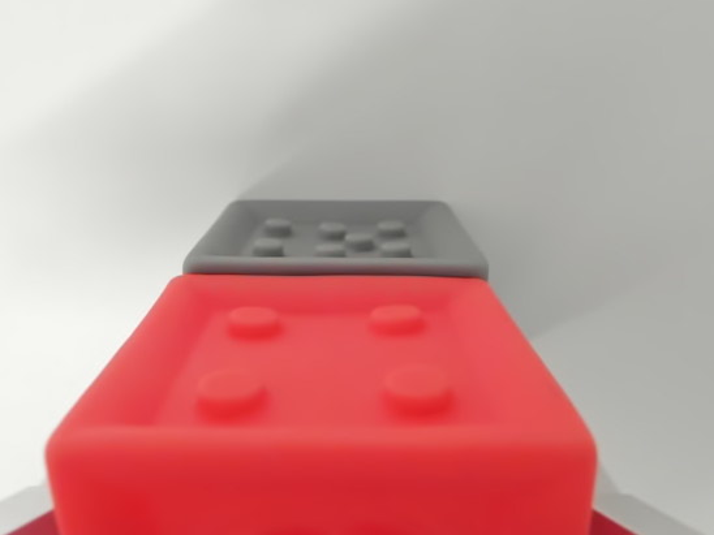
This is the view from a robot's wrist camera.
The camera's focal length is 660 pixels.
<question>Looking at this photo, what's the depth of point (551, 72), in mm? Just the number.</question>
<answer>157</answer>
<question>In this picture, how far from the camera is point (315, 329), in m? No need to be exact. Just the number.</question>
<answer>0.09</answer>
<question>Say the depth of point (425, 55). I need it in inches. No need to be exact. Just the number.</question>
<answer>6</answer>
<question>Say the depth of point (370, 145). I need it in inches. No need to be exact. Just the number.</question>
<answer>6</answer>
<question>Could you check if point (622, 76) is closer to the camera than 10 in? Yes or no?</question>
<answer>yes</answer>
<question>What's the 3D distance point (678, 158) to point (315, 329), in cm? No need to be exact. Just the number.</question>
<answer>11</answer>
